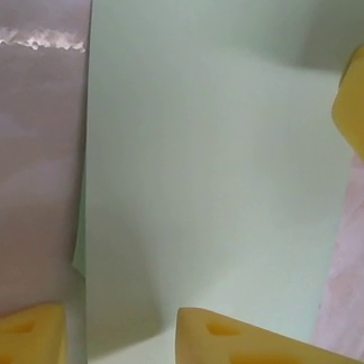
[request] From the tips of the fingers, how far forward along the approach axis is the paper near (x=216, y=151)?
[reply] 0.026 metres or so.
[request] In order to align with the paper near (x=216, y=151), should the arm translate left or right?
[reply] Looks like right.
